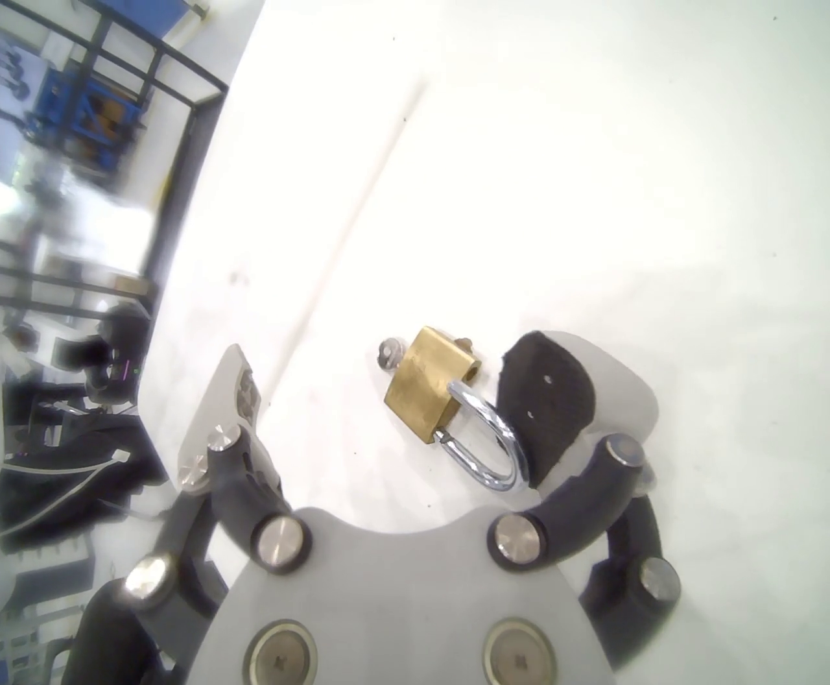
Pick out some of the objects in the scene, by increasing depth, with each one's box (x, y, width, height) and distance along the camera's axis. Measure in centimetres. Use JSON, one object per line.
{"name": "brass padlock", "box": [379, 327, 102, 117], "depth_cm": 14.7}
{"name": "black metal frame", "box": [0, 0, 228, 318], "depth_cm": 104.9}

